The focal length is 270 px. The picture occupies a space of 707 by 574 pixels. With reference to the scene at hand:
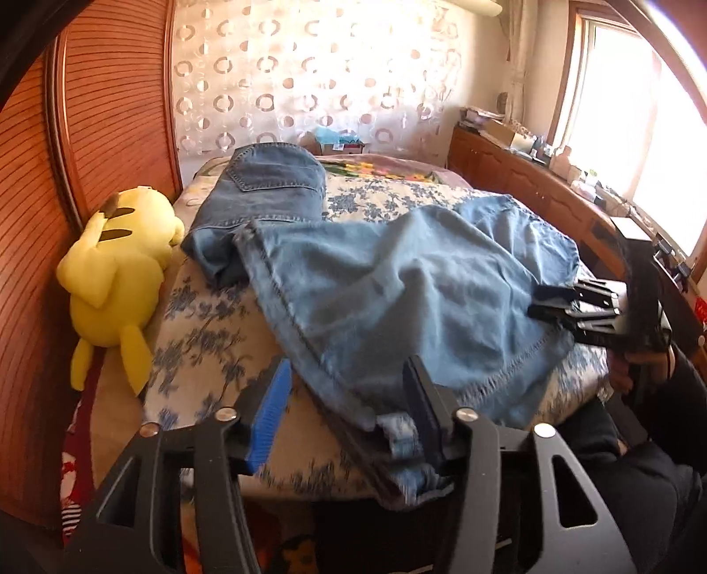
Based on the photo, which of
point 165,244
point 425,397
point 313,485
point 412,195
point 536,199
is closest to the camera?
point 425,397

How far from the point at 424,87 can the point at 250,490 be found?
245.6 cm

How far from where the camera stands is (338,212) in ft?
1.249

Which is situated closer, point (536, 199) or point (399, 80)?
point (536, 199)

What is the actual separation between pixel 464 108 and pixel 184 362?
8.520ft

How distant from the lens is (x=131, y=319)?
399mm

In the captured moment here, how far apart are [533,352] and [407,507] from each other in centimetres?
16.5

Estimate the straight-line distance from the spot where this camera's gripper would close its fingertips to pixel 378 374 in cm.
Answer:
3.9

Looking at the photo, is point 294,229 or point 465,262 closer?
point 294,229

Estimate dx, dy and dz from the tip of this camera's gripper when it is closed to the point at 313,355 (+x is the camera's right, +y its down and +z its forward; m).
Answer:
(-0.020, 0.002, 0.038)

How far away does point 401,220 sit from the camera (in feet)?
0.961

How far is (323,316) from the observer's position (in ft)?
0.601

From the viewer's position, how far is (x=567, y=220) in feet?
3.768

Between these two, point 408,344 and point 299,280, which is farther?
point 299,280

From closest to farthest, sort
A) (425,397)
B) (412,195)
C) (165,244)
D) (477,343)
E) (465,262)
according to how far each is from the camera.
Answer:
(425,397)
(477,343)
(465,262)
(412,195)
(165,244)

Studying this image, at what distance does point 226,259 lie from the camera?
9.61 inches

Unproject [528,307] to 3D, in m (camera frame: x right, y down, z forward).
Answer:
(0.185, 0.011, 0.234)

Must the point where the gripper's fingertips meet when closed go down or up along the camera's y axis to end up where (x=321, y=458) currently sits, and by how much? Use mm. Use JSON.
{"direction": "down", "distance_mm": 73}

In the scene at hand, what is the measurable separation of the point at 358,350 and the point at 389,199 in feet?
1.086

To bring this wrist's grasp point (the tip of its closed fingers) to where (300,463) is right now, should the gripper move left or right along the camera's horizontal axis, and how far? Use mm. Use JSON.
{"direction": "left", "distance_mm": 30}

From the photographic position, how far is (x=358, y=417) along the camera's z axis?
14.7 cm

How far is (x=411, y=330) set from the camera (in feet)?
0.579

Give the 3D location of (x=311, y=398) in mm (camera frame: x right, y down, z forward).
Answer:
(-25, 75, 189)

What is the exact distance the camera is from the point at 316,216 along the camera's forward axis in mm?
307

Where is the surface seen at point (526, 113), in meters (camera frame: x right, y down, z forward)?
(1.470, -1.492, 1.481)

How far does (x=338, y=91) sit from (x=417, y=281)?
2.111m

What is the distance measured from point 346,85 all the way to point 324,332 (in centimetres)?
216.7
